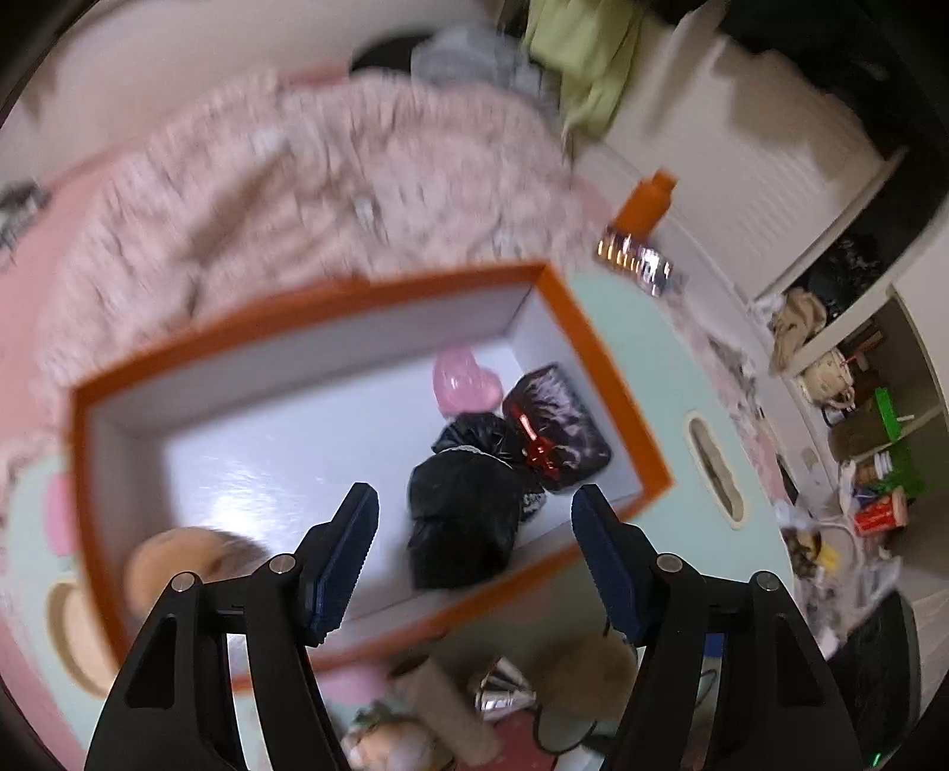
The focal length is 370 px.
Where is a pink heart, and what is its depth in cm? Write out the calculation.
Location: (460, 383)
Edges: (432, 386), (498, 376)
Size in the image = sqrt((498 - 432)^2 + (386 - 376)^2) = 67 px
Physical size: about 3.8 cm
Depth = focal length * physical size / size in the image = 370 * 3.8 / 67 = 21.0 cm
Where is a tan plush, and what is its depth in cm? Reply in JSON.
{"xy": [178, 564], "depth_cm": 9.4}
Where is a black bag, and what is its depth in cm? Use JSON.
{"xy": [463, 522], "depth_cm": 12.8}
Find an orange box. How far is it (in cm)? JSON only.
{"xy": [611, 380], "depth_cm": 16.3}
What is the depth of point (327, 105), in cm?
54.2
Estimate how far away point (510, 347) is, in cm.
21.9
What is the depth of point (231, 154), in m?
0.301
